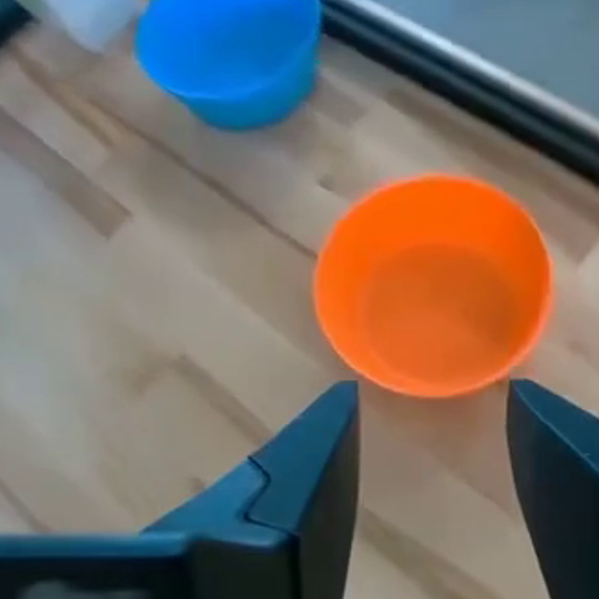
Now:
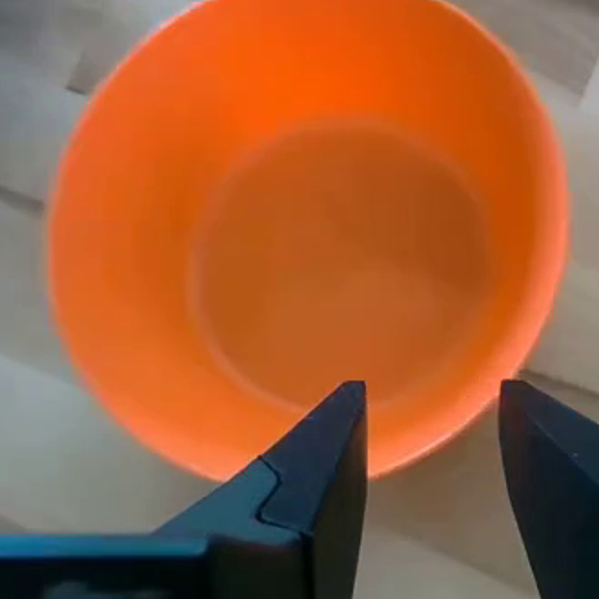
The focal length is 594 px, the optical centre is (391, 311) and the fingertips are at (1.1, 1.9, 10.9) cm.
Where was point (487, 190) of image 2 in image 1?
[516, 294]
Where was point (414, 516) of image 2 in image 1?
[434, 436]
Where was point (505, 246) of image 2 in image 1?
[518, 322]
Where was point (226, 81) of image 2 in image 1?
[412, 210]
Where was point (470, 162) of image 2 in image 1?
[512, 280]
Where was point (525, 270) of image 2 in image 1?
[524, 331]
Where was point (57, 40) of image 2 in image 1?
[318, 158]
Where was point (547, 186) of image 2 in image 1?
[542, 298]
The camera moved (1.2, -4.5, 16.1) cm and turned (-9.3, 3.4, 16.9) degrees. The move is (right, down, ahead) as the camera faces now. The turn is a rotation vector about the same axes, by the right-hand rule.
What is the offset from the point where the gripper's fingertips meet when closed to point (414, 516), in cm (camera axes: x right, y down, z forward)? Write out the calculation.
In image 1: (434, 436)
Lens distortion: small
With the camera's turn undone = (434, 436) rotated by (9.3, -3.4, -16.9) degrees = (418, 327)
Parallax in y = 327 − 516 = -189 px
Pixels from centre = 327 − 311 = 16 px
Depth = (focal length × move down − pixels from centre × move ahead) ÷ parallax = (594 × (-4.5) − 16 × 16.1) ÷ (-189) = (-2673 − 257.6) ÷ (-189) = -2930.6 ÷ (-189) = 15.5 cm
Right of the camera = (x − centre x) × depth ÷ focal length = (414 − 391) × 15.5 ÷ 594 = 0.6 cm
Down from the camera = (y − centre y) × depth ÷ focal length = (516 − 311) × 15.5 ÷ 594 = 5.3 cm
From the fingertips = (right, down, depth) − fingertips = (0.6, 5.3, 15.5) − (1.1, 1.9, 10.9) = (-0.5, 3.4, 4.6) cm
Between the fingers? no
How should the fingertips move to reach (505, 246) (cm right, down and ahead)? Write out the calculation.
In image 1: (518, 322)
Lens distortion: small
With the camera's turn undone = (518, 322) rotated by (9.3, -3.4, -16.9) degrees = (467, 194)
Parallax in y = 194 − 246 = -52 px
Pixels from centre = 194 − 311 = -117 px
Depth = (focal length × move down − pixels from centre × move ahead) ÷ parallax = (594 × (-4.5) − (-117) × 16.1) ÷ (-52) = (-2673 − (-1883.7)) ÷ (-52) = -789.3 ÷ (-52) = 15.2 cm
Right of the camera = (x − centre x) × depth ÷ focal length = (505 − 391) × 15.2 ÷ 594 = 2.9 cm
Down from the camera = (y − centre y) × depth ÷ focal length = (246 − 311) × 15.2 ÷ 594 = -1.7 cm
From the fingertips = (right, down, depth) − fingertips = (2.9, -1.7, 15.2) − (1.1, 1.9, 10.9) = (1.8, -3.6, 4.3) cm
Between the fingers? no
